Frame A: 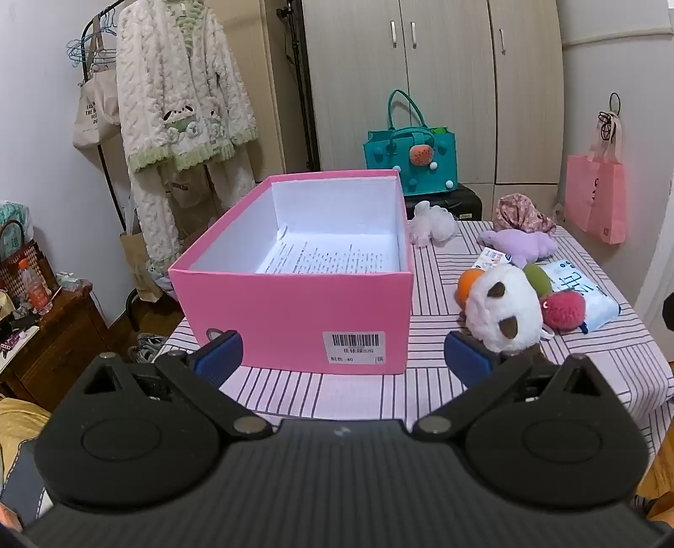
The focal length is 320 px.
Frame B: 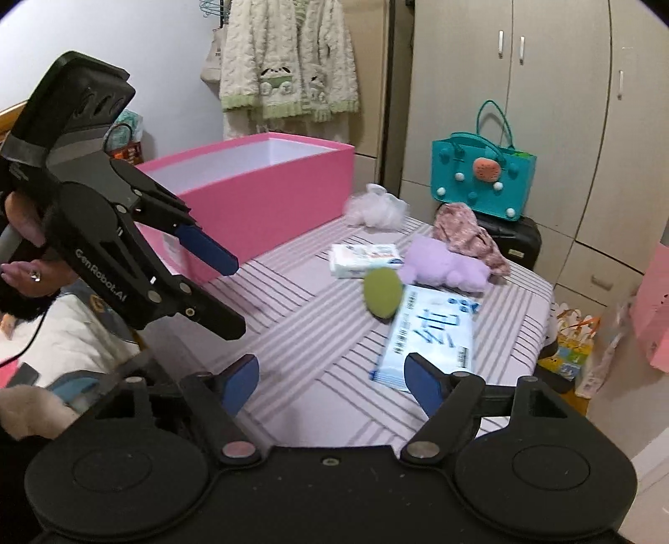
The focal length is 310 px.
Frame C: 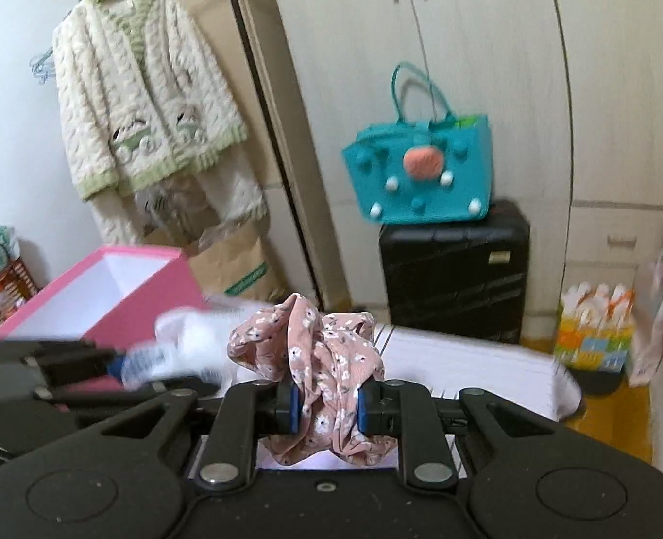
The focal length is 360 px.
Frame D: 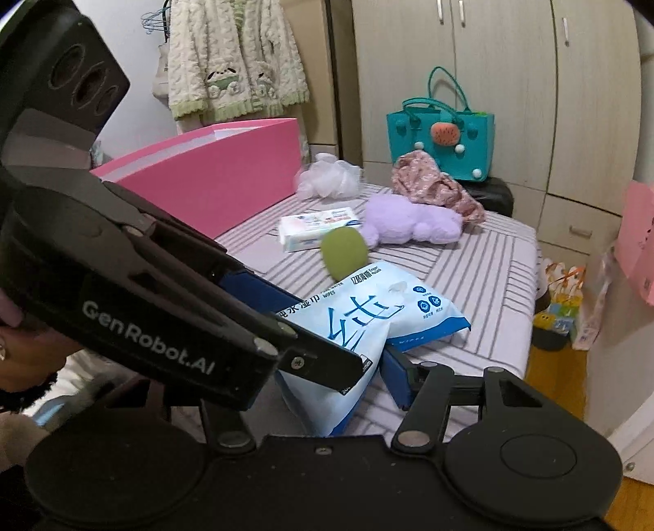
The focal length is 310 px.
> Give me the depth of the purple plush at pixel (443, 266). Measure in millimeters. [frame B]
316
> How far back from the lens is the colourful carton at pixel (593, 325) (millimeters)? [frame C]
782
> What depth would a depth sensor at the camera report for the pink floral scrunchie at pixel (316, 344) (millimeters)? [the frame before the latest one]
127
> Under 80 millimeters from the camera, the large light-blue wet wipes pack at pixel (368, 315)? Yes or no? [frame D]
no
